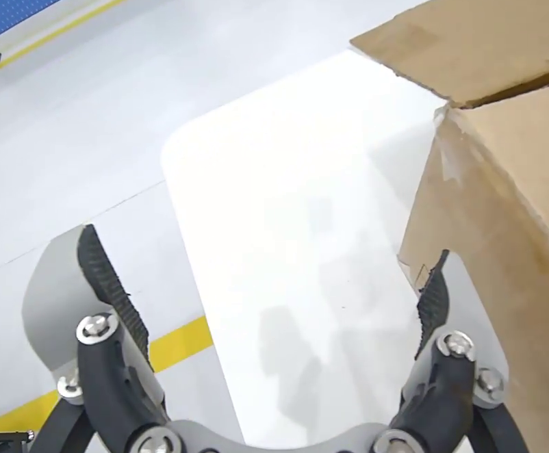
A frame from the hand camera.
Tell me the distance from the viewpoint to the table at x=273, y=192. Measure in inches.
13.1 in, roughly.
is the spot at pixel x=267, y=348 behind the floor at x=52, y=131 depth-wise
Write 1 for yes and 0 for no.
0
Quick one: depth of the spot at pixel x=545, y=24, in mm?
About 156 mm from the camera.
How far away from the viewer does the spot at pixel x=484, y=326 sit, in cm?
8.8 cm from the camera.
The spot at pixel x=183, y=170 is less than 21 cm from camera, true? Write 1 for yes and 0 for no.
0
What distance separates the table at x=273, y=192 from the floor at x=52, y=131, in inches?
About 68.7 in apart.
